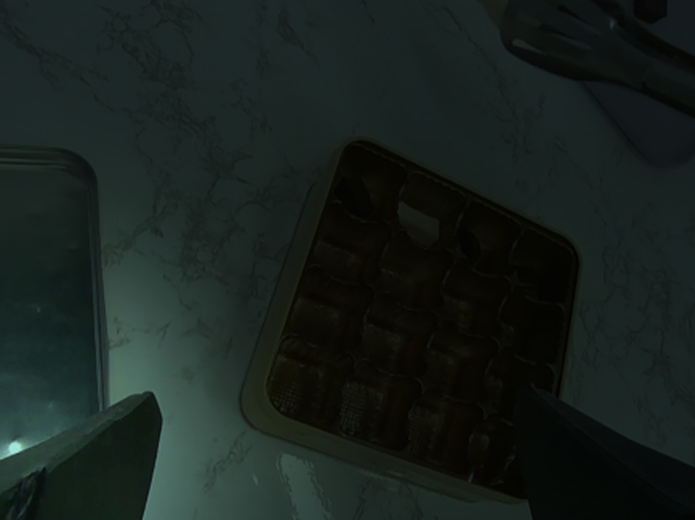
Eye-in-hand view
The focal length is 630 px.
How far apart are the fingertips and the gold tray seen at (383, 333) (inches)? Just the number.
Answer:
9.6
